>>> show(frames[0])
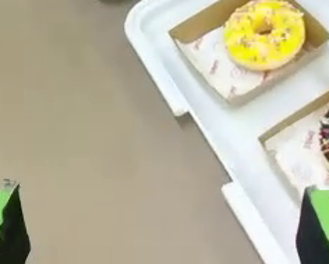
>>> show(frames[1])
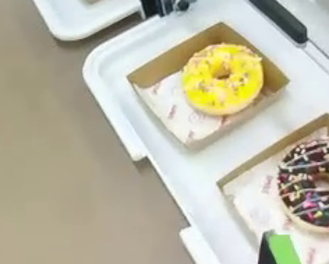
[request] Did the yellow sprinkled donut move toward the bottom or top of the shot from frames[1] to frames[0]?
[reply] Top
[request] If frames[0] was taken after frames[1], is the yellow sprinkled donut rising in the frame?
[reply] Yes
